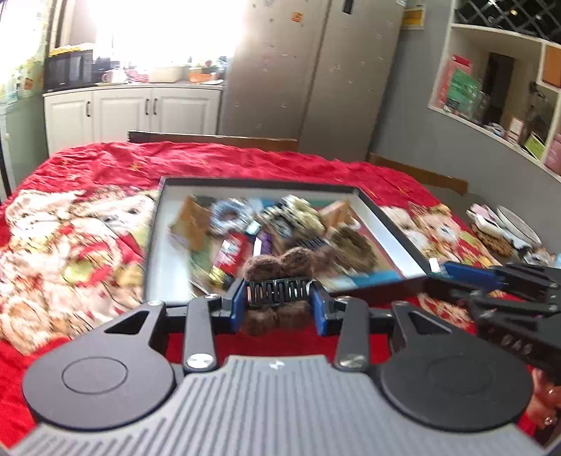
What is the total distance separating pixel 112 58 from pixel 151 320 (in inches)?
86.13

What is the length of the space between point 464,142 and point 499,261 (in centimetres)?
76.4

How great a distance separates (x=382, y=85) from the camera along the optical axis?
52.40 inches

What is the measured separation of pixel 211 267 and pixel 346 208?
18.9 cm

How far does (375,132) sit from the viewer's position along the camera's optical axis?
1547 mm

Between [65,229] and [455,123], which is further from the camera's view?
[455,123]

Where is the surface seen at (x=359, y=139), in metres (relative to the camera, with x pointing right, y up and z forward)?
(0.507, 0.518, 1.505)

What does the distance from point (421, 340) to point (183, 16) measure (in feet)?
7.595

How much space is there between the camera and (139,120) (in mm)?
1465

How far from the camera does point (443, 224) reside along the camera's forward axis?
18.95 inches

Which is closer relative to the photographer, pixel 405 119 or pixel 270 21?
pixel 270 21

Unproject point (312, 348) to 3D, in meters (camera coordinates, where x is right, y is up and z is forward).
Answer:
(0.031, -0.114, 0.217)

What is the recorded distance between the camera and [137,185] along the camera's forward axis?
380 mm

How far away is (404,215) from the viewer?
1.536 feet

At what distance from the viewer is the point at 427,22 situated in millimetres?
984

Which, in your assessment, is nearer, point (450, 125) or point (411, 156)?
point (450, 125)

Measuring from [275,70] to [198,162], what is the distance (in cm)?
98.8

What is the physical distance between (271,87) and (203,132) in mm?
616

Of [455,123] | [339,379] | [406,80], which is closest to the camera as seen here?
[339,379]

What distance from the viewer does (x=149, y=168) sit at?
0.424 meters

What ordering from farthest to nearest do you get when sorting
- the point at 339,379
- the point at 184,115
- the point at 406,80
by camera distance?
the point at 184,115 > the point at 406,80 > the point at 339,379

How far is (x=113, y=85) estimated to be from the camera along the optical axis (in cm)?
127.8

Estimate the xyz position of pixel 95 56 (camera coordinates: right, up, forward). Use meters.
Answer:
(-1.212, 1.105, 1.134)
